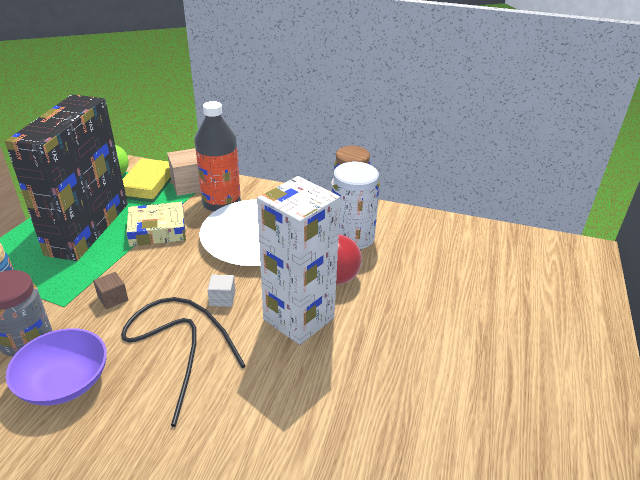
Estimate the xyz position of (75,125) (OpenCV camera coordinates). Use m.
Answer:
(-0.356, -0.167, 0.836)

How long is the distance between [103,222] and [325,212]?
45.6 centimetres

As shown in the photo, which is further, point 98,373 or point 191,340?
point 191,340

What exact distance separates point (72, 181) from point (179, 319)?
0.877ft

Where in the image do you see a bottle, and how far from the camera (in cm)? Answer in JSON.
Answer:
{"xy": [217, 159], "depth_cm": 95.0}

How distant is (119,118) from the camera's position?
2.841 metres

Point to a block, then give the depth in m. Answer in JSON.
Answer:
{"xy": [110, 290], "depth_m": 0.799}

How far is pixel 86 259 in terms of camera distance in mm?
897

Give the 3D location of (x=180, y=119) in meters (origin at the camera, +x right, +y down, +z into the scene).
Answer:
(-0.692, -0.597, 2.847)

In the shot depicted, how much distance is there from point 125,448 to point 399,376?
33.4cm

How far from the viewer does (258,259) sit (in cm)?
89.1

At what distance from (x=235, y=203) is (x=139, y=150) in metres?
1.746

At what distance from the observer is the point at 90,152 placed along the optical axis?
0.884 metres

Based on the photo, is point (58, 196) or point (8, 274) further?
point (58, 196)

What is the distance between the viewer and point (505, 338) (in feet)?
2.572

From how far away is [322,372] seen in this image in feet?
2.394

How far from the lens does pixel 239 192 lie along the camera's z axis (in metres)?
1.023

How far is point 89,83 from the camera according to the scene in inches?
125.42

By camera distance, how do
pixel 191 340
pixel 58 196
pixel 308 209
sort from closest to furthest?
pixel 308 209 → pixel 191 340 → pixel 58 196
